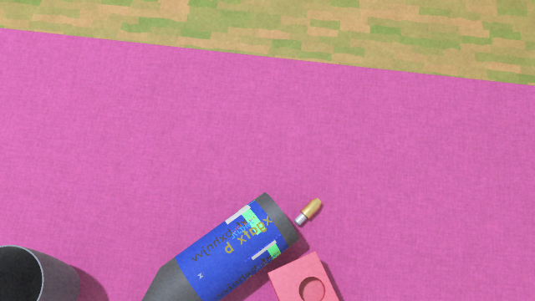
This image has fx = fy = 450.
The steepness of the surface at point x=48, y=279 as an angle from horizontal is 89 deg.
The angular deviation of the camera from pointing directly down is 18 deg.
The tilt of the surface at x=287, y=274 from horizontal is 0 deg.
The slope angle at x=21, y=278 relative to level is 83 deg.
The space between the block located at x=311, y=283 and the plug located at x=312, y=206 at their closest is 0.035 m.
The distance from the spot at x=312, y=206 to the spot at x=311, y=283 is 0.090 m.
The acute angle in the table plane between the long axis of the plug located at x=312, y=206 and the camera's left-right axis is 45 deg.
